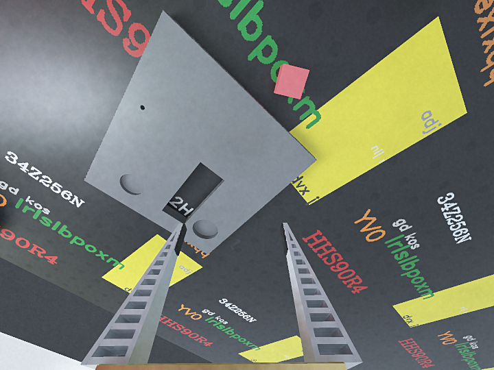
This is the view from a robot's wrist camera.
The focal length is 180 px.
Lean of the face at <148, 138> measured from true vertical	90 deg
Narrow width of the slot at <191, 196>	3 centimeters
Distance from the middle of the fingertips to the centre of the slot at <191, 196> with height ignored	7 centimeters
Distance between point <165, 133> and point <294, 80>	13 centimeters
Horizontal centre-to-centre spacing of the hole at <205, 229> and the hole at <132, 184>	11 centimeters
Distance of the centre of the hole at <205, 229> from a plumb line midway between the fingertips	9 centimeters
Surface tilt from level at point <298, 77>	0 deg
